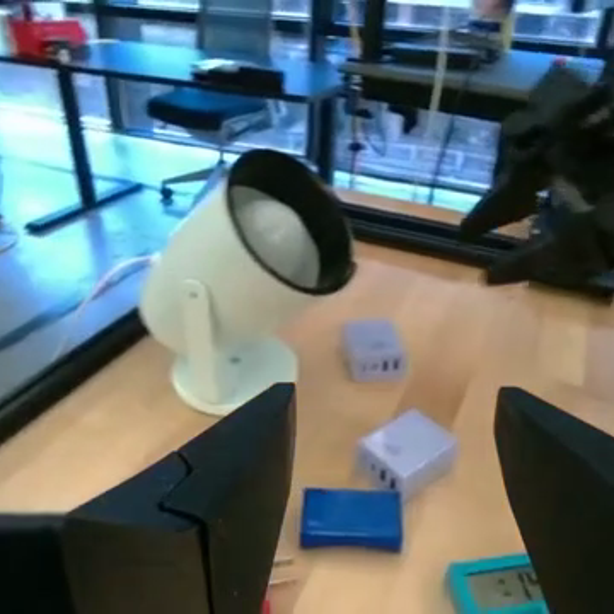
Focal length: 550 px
* **the blue block @ (350, 517) actual length:** 2.4 in
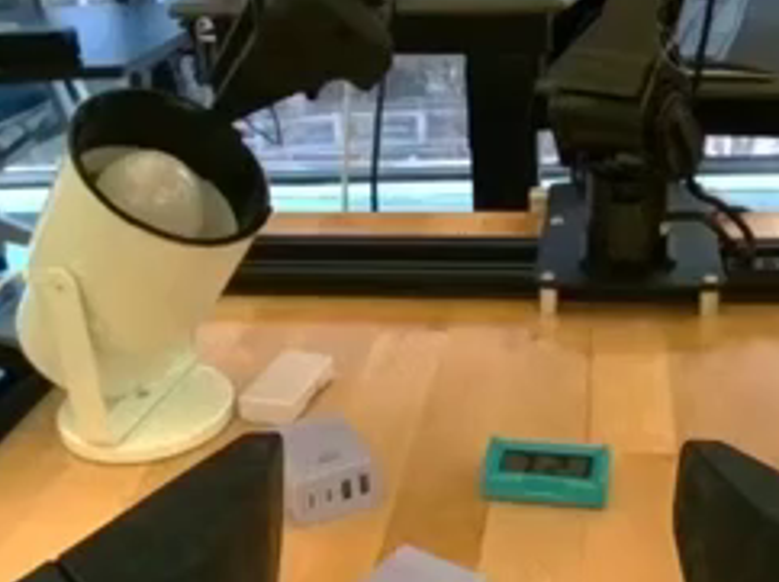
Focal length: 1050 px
* **the white lamp actual length:** 8.0 in
